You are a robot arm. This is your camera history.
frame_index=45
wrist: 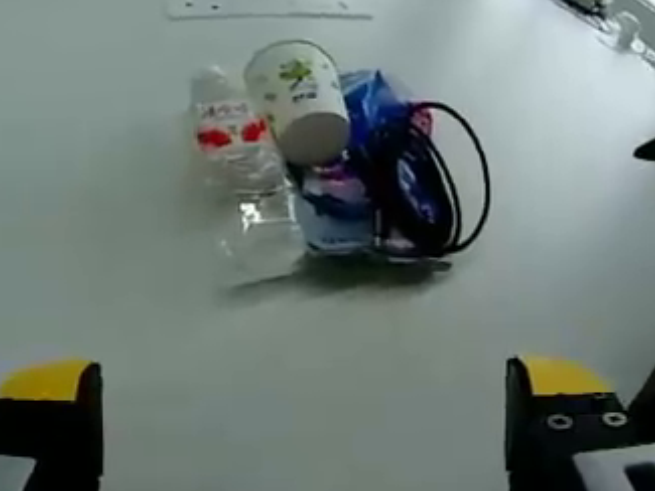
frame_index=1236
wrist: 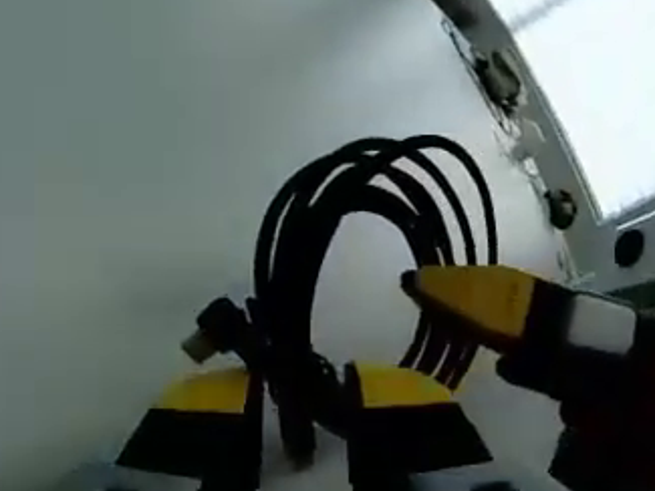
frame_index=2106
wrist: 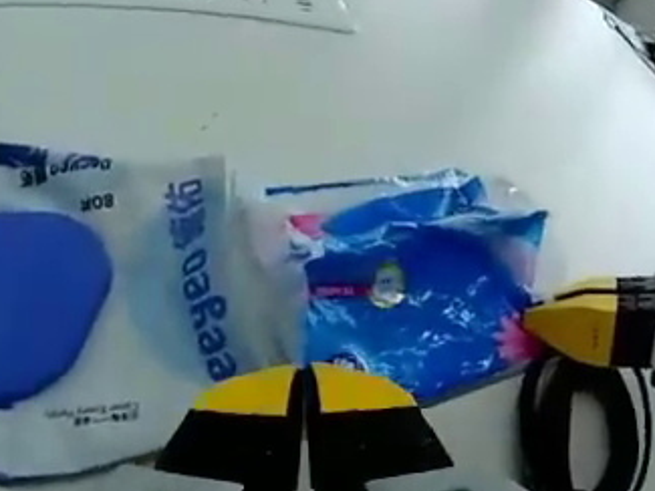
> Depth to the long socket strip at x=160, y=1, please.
24.3 cm
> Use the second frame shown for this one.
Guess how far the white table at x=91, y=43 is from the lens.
15.6 cm
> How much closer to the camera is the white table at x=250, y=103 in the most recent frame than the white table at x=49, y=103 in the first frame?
7.9 cm
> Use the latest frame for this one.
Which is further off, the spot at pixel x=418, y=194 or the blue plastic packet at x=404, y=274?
The spot at pixel x=418, y=194
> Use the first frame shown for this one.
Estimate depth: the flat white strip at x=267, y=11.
48.6 cm
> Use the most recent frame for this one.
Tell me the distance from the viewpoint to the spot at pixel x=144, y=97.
19.6 cm
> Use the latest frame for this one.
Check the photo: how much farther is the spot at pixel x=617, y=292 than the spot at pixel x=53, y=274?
3.5 cm
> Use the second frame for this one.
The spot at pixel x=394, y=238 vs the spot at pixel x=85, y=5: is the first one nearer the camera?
No
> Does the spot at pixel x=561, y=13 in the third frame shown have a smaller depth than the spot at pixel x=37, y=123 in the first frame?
No
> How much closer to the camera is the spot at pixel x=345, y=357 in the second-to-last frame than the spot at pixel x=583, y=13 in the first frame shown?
93.0 cm
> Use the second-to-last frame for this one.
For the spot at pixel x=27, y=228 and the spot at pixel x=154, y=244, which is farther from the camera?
The spot at pixel x=154, y=244
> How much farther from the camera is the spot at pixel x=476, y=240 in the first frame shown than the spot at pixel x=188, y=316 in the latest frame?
19.1 cm
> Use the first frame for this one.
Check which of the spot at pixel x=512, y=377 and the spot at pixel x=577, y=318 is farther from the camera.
The spot at pixel x=577, y=318
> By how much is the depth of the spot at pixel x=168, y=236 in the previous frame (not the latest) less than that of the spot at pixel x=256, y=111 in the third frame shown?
5.6 cm
